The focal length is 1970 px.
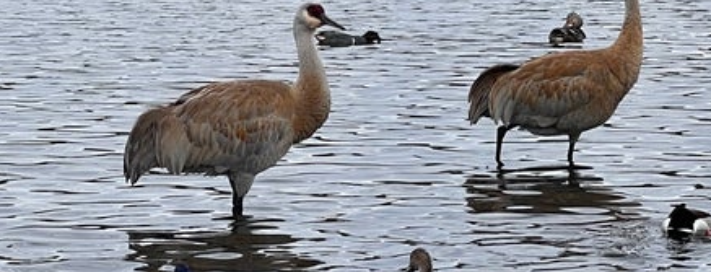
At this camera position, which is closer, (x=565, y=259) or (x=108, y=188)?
(x=565, y=259)

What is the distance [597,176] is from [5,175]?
598cm

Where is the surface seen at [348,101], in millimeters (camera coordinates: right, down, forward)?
(-85, -446, 25812)

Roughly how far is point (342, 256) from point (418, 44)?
16.9 m

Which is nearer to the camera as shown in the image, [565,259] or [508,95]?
[565,259]

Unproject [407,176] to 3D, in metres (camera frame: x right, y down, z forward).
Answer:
(0.53, 0.41, 20.05)

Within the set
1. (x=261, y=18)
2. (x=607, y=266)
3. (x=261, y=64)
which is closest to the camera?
(x=607, y=266)

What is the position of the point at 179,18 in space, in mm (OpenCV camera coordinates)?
(-3386, -2258, 38180)

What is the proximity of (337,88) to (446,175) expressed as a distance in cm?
729

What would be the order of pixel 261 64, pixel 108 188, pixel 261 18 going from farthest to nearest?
pixel 261 18, pixel 261 64, pixel 108 188

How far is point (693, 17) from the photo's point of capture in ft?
124

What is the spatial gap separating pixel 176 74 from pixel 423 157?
8.16 m

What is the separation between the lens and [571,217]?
1792cm

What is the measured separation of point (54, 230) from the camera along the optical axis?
17223 millimetres

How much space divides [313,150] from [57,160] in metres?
2.81

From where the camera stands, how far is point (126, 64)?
29842mm

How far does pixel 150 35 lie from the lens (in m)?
34.7

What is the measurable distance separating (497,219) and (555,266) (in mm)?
2208

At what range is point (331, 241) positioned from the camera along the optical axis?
16801 millimetres

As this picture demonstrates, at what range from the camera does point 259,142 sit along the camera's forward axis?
57.6 feet

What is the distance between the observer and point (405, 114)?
80.2ft

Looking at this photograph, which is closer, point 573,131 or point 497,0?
point 573,131

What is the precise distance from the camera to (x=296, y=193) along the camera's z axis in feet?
63.0
